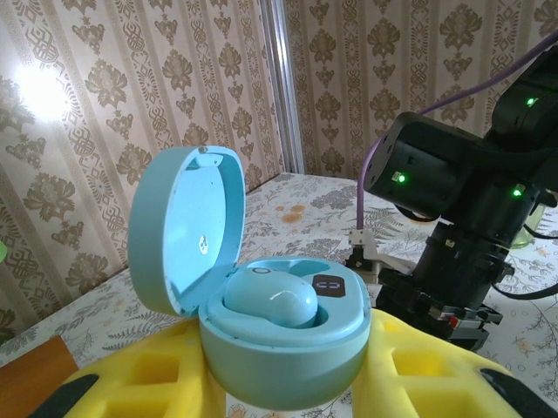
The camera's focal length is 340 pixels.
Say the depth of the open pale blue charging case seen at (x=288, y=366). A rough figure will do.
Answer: 61 millimetres
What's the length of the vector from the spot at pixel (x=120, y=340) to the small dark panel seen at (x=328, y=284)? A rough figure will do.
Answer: 431 millimetres
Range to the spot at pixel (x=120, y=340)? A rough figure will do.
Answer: 430 millimetres
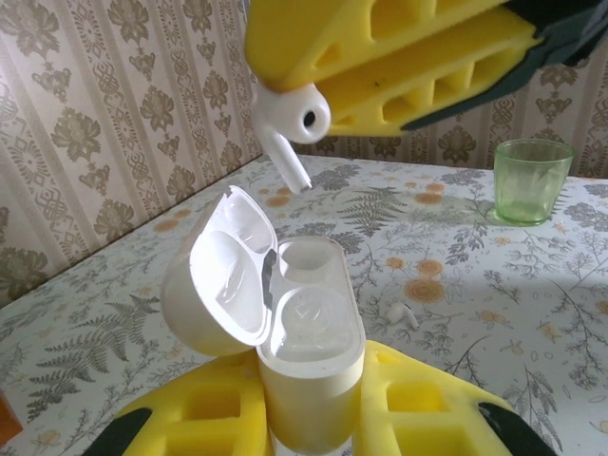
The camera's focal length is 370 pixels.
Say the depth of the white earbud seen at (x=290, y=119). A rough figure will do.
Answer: 75 millimetres
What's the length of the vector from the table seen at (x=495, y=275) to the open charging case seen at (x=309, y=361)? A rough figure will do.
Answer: 383 millimetres
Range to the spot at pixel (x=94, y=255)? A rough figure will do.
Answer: 532 millimetres
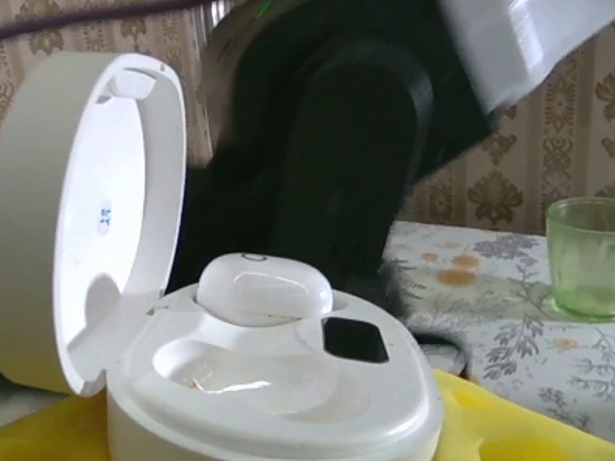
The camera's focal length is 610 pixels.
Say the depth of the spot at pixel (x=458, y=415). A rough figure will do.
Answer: 75 millimetres
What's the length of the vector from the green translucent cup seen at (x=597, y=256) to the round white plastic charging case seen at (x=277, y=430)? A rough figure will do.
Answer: 517 millimetres
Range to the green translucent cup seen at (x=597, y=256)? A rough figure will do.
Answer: 516 millimetres
